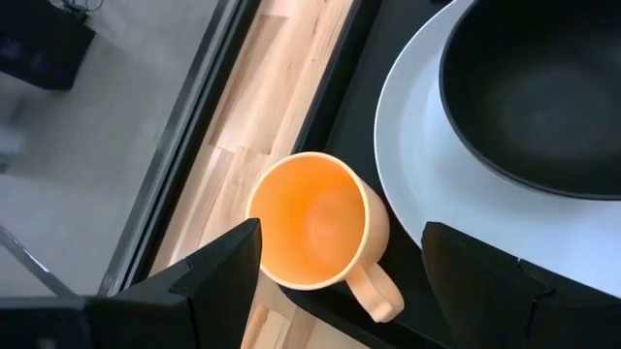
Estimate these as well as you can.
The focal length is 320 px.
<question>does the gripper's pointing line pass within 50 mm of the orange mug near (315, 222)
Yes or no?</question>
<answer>no</answer>
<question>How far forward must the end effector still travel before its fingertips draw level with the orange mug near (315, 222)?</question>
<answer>5.8 in</answer>
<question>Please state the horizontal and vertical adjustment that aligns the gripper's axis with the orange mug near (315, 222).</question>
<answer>left: 0.3 in, then down: 2.9 in</answer>
